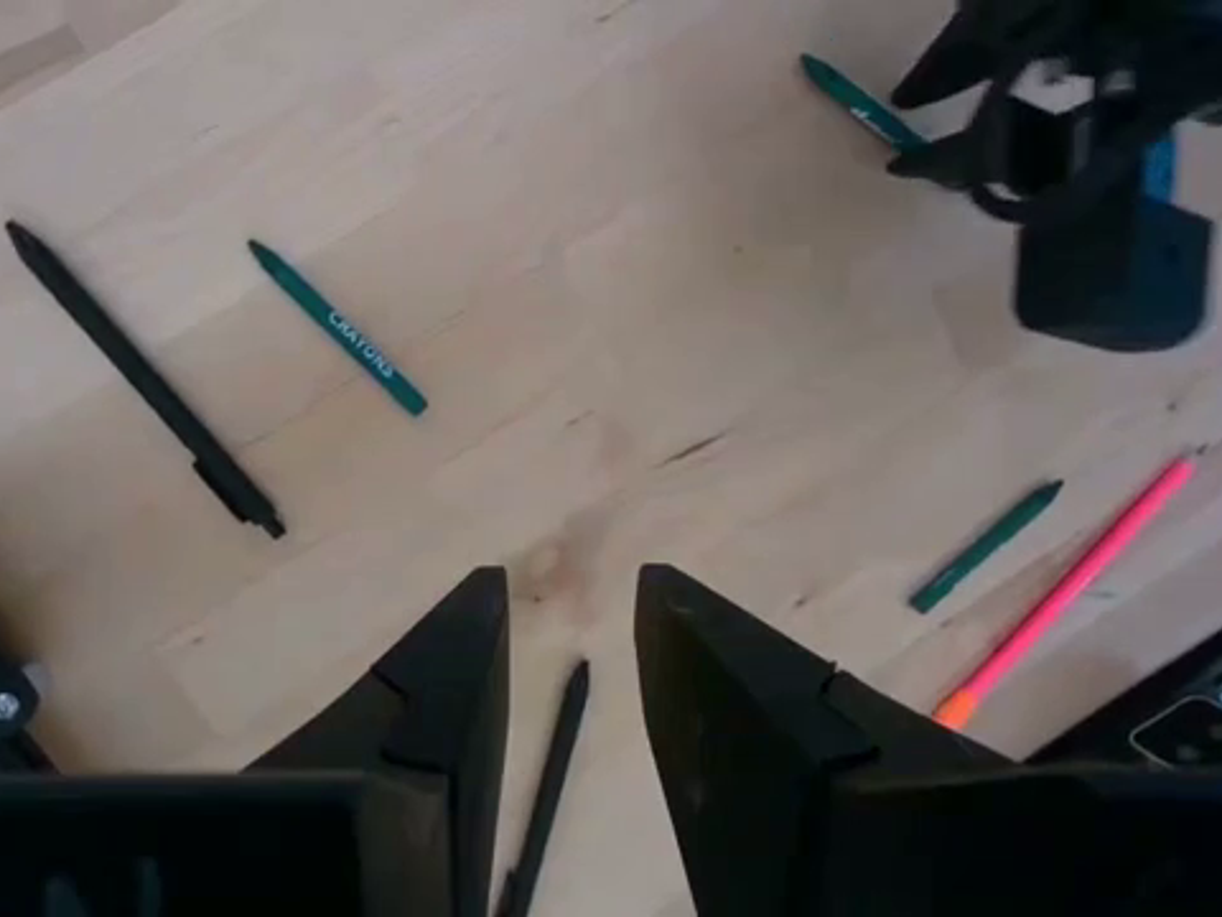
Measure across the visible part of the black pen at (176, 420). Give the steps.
Physical size ≈ 14.7 cm
Opposite edges: (7, 223), (276, 537)
Size in pixels = sqrt((276 - 7)^2 + (537 - 223)^2) = 413 px
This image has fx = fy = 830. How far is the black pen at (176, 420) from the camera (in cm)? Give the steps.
Depth = focal length * physical size / size in pixels = 830 * 14.7 / 413 = 29.5 cm
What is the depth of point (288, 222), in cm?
30.7
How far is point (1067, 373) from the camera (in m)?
0.372
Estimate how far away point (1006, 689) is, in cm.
39.9
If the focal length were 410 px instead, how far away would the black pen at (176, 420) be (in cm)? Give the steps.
Depth = focal length * physical size / size in pixels = 410 * 14.7 / 413 = 14.6 cm
